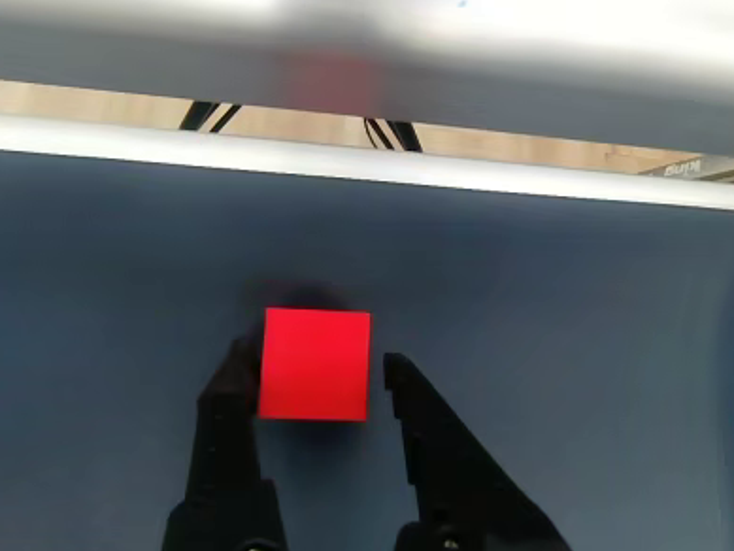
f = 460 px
The camera is separated from pixel (6, 529) by 14.7 cm.
In terms of distance to the camera, between pixel (368, 176) and pixel (517, 504) the larger belongs to pixel (368, 176).
Pixel (508, 204) is at a depth of 18.2 cm.
Along the camera's viewing axis, pixel (457, 233) is 17.8 cm out.
The camera sees pixel (116, 182) at a depth of 16.1 cm.
The direct distance between pixel (508, 204) and pixel (116, 182) works out to 14.7 cm.
Pixel (14, 384) lies at roughly 15.0 cm from the camera.
